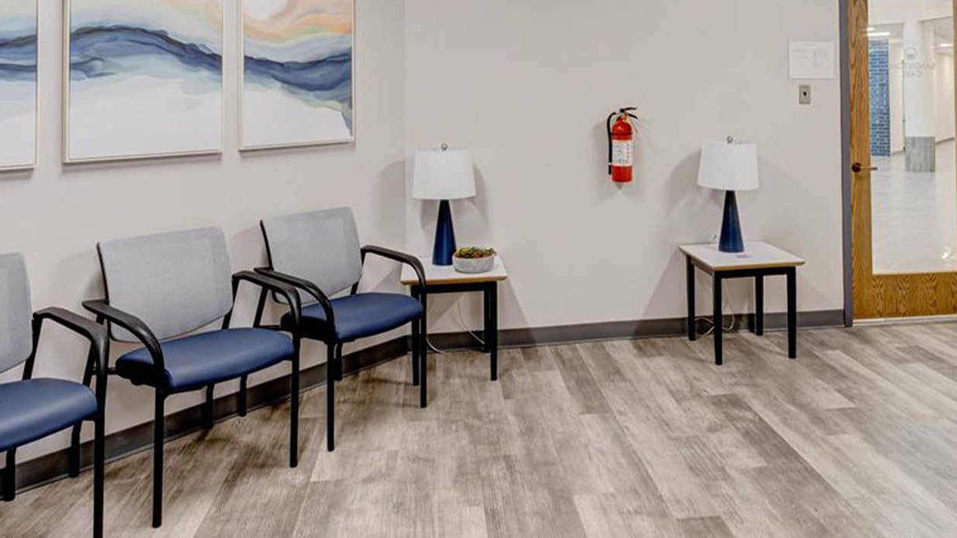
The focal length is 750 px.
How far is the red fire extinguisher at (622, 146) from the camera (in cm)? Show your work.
Endpoints: (622, 107), (622, 185)
Actual size ≈ 32.9 cm
Size in the image = 185 - 107 = 78 px
Depth = focal length × actual size / size in the image = 750 × 32.9 / 78 = 316.3 cm
